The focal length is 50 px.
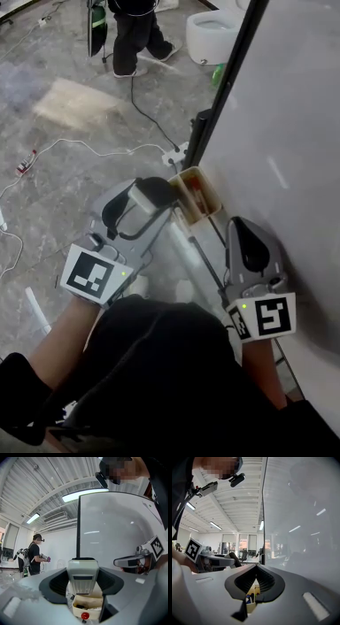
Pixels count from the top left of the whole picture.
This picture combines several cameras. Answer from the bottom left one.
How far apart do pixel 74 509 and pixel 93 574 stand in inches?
83.34

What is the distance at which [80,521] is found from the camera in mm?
292

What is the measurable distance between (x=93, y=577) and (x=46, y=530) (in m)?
3.171

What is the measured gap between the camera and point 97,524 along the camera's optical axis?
0.272 meters

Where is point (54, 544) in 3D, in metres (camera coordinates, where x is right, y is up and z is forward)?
(-1.404, -0.148, 2.106)

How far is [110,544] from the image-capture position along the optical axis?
0.767ft

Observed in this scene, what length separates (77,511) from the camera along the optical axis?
1813 mm

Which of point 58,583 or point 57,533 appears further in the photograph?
point 57,533

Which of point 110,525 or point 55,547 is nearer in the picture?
point 110,525

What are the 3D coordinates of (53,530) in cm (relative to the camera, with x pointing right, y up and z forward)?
(-163.9, 54.4, 234.6)

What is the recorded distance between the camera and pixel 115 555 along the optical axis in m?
0.217

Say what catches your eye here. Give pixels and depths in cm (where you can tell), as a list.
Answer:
- eraser [82,572]: 6.4 cm
- person [35,559]

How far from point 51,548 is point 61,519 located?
143.6 cm

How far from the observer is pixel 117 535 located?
236 mm

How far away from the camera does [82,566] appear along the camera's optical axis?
0.066 meters

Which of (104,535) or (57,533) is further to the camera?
(57,533)

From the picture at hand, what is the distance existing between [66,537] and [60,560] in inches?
39.92

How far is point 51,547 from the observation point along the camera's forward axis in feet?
6.780
